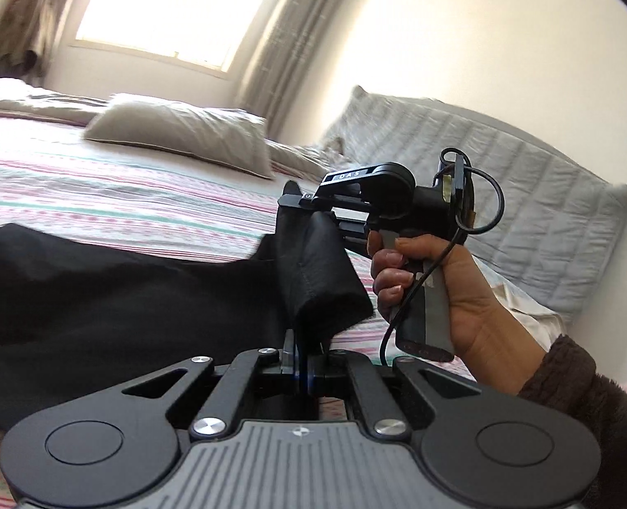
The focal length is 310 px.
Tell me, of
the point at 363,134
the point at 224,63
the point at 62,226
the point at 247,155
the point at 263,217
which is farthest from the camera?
the point at 224,63

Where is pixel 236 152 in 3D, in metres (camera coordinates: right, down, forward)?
(-0.228, -0.307, 0.865)

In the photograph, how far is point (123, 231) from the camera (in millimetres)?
347

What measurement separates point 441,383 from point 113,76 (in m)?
2.525

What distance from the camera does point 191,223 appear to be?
446 mm

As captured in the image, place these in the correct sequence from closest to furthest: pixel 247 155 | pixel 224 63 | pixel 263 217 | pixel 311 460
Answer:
pixel 311 460, pixel 263 217, pixel 247 155, pixel 224 63

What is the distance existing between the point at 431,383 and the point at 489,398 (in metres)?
0.022

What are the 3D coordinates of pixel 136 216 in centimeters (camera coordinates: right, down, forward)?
(-25.9, -5.8, 39.4)

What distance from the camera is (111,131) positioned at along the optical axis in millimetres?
665

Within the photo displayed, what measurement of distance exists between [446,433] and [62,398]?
8.06 inches

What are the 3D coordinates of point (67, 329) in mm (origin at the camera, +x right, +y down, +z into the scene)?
(-181, 54, 167)

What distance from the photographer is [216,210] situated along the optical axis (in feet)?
1.728

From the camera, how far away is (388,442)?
54 mm

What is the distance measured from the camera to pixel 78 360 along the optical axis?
6.04 inches

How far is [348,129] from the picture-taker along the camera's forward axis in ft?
4.765

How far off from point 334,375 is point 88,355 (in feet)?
0.581

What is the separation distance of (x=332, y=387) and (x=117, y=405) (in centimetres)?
6.8

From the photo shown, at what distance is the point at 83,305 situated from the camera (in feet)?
0.636

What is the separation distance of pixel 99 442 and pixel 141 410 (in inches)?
0.60

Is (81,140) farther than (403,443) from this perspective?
Yes

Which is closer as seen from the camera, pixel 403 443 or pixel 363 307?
pixel 403 443

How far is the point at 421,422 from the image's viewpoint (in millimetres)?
67

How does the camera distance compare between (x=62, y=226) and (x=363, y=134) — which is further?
(x=363, y=134)
